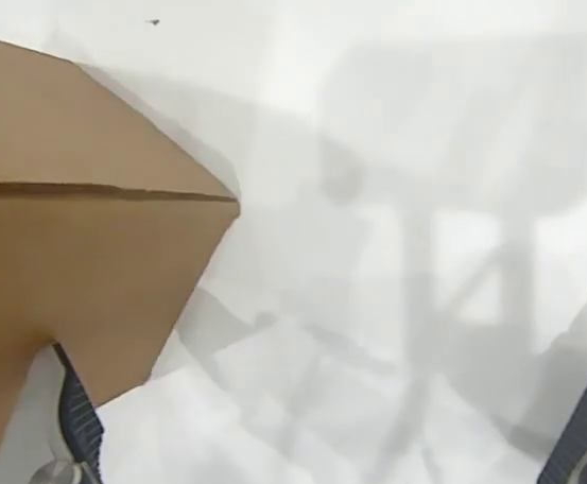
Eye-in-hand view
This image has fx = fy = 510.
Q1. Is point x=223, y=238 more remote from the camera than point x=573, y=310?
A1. yep

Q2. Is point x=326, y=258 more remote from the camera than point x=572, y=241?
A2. yep

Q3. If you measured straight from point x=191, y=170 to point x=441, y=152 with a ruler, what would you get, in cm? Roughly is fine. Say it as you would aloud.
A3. seven centimetres

